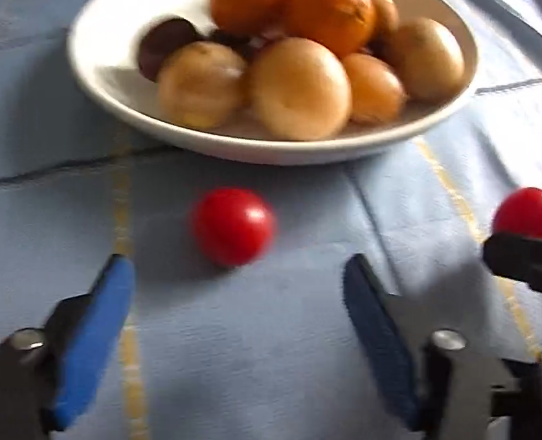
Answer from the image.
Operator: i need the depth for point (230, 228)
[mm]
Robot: 144
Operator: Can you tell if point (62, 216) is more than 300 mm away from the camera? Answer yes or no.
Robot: no
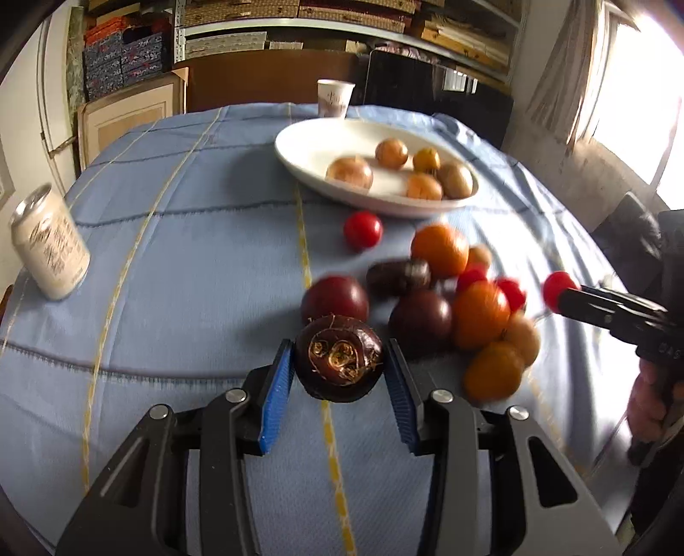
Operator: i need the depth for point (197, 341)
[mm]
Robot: 147
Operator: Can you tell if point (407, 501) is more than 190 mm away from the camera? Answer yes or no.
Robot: no
